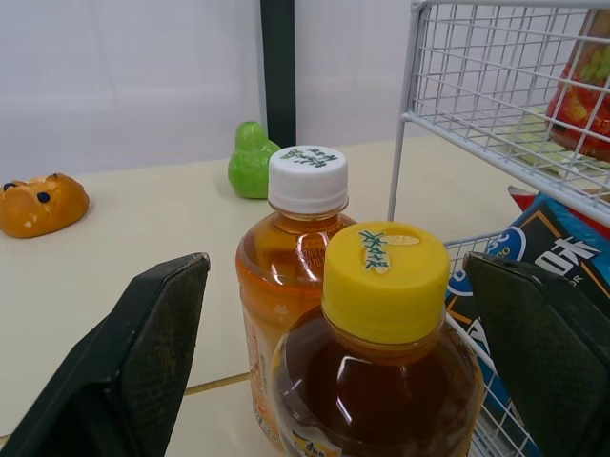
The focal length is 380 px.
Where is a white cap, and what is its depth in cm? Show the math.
Location: (308, 175)
Edges: (269, 179), (347, 179)
Size in pixels = 347 - 269 = 78 px
Real size ≈ 2.8 cm
Depth = focal length * real size / size in pixels = 380 * 2.8 / 78 = 13.6 cm
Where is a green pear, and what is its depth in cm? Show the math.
Location: (249, 164)
Edges: (244, 197), (261, 126)
Size in pixels = sqrt((261 - 244)^2 + (197 - 126)^2) = 73 px
Real size ≈ 8.4 cm
Depth = focal length * real size / size in pixels = 380 * 8.4 / 73 = 43.7 cm
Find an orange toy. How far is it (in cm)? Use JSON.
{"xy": [39, 207], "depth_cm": 36.9}
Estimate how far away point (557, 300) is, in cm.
6.8
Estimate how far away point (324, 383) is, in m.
0.091
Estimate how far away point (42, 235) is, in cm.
37.9
